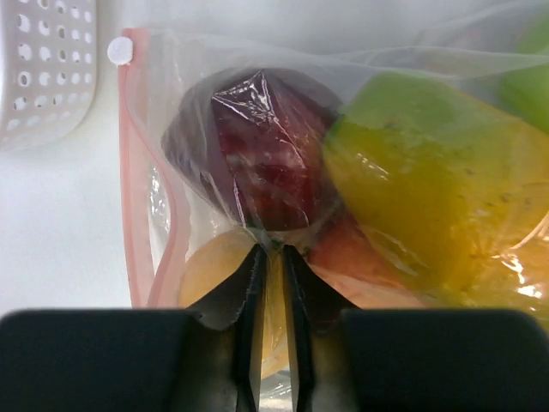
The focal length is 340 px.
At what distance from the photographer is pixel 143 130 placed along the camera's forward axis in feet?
0.71

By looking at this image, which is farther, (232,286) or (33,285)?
(33,285)

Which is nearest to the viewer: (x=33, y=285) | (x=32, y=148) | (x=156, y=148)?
(x=156, y=148)

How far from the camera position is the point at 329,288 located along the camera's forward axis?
3.74 inches

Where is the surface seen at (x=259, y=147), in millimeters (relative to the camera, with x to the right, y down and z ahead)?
(-8, -26, 141)

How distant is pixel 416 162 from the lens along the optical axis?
0.12 m

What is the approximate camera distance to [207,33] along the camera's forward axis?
7.75 inches

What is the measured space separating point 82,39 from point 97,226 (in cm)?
12.3

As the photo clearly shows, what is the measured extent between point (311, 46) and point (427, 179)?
10.9 cm

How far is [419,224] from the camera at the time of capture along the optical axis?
0.12 m

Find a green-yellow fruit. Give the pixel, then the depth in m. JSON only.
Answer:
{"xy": [420, 190], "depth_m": 0.123}

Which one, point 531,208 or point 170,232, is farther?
point 170,232

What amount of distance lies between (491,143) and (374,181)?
0.04 metres

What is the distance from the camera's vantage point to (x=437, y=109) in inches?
5.18

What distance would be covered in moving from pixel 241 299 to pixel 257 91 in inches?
3.79

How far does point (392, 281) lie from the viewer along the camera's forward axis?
0.13 m

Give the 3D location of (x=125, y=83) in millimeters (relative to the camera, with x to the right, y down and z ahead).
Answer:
(-96, -80, 211)

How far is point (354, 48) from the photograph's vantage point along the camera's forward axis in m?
0.18
